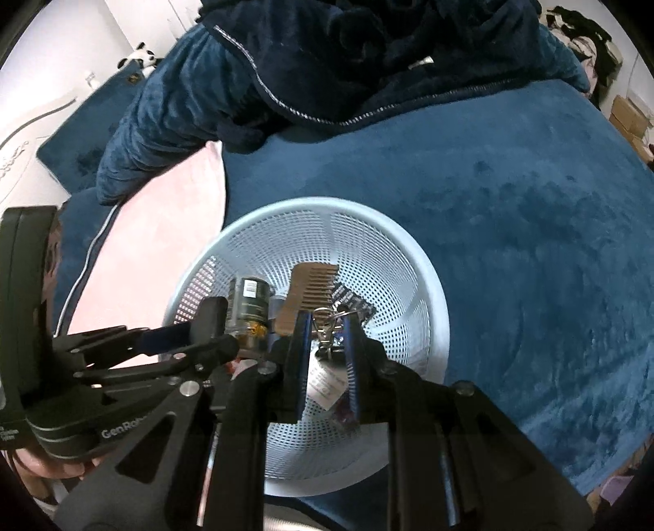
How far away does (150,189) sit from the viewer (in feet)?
1.507

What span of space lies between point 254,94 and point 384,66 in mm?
221

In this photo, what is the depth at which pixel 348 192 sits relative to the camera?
27.1 centimetres

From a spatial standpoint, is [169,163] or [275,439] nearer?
[275,439]

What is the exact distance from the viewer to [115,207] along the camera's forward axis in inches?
18.60

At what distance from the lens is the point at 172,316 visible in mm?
206

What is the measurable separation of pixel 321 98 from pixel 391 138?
0.384 ft

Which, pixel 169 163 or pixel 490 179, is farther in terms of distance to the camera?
pixel 169 163

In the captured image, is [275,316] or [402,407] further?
[275,316]

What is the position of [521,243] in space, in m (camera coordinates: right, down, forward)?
(0.179, -0.021, 0.180)

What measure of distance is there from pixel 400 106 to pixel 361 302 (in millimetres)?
292

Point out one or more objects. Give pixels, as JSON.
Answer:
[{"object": "clasp", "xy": [325, 331]}]

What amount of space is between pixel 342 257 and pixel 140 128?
1.827 feet

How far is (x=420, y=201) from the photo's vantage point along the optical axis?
23.6cm

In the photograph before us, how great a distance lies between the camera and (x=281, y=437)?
0.170 m

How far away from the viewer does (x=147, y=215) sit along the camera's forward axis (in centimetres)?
40.6

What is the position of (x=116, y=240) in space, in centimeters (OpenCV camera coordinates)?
(-47.0, -5.8, 41.5)

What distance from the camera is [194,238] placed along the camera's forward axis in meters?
0.311
